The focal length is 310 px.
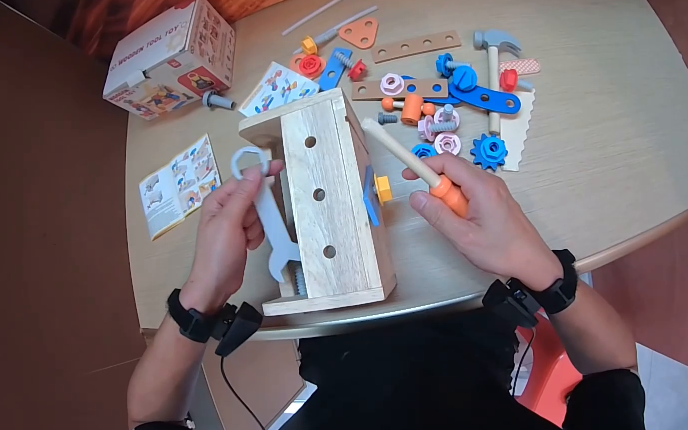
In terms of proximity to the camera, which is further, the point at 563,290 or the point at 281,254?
the point at 281,254

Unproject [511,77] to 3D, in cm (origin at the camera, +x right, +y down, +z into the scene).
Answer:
(21.7, -17.5, 32.5)

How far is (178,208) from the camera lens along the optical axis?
1.544 feet

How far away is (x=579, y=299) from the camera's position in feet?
0.703

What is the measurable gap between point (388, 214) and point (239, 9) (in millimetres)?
464

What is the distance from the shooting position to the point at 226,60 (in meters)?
0.453

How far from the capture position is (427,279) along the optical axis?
36.6 centimetres

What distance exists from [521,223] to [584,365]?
0.211m

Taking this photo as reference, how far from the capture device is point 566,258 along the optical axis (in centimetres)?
23.2

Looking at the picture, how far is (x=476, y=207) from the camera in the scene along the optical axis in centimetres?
23.3

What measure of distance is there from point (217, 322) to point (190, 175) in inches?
11.31

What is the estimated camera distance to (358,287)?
0.264 meters

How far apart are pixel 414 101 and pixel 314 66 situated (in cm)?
16.3

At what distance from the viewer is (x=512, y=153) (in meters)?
0.349

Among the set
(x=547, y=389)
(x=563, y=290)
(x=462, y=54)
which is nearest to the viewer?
(x=563, y=290)

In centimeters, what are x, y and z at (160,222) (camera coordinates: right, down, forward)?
(-32.8, 1.8, 47.7)

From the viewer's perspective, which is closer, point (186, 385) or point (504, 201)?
point (504, 201)

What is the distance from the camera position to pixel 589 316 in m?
0.214

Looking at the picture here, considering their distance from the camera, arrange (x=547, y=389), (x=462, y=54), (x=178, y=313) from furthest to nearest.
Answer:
(x=547, y=389)
(x=462, y=54)
(x=178, y=313)

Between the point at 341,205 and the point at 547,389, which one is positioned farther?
the point at 547,389

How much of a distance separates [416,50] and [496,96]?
138 mm

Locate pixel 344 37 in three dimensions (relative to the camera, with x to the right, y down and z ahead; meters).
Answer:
(-0.002, -0.277, 0.422)

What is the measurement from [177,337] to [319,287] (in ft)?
0.522
